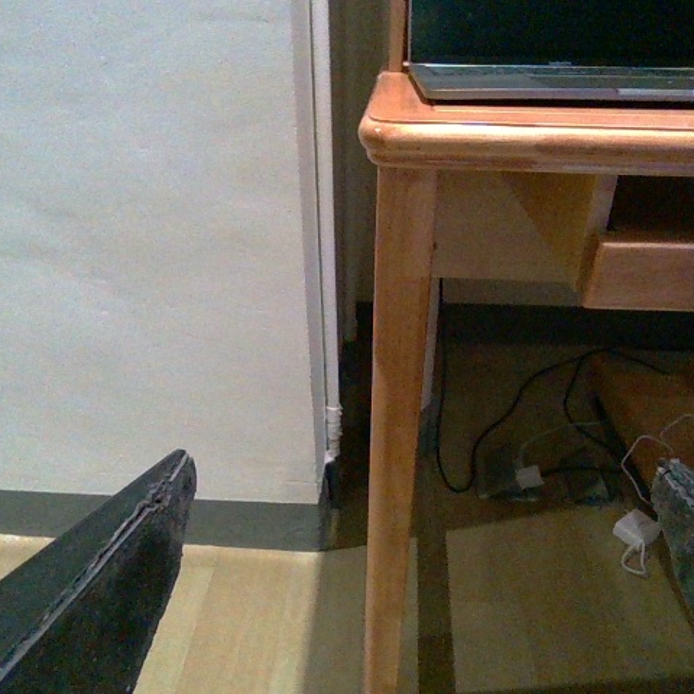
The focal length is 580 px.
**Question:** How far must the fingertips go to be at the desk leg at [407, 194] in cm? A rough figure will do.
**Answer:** 28 cm

